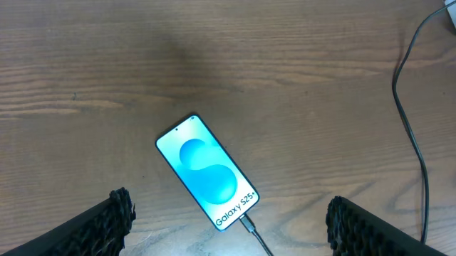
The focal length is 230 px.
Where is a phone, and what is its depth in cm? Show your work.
Location: (217, 184)
Endpoints: (173, 127), (241, 215)
Span in pixels = √((241 - 173)² + (215 - 127)²) = 111 px
Physical span ≈ 15.7 cm
Depth = focal length × physical span / span in pixels = 230 × 15.7 / 111 = 32.5 cm
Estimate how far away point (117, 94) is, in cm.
33.9
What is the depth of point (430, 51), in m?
0.444
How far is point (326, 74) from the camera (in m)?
0.399
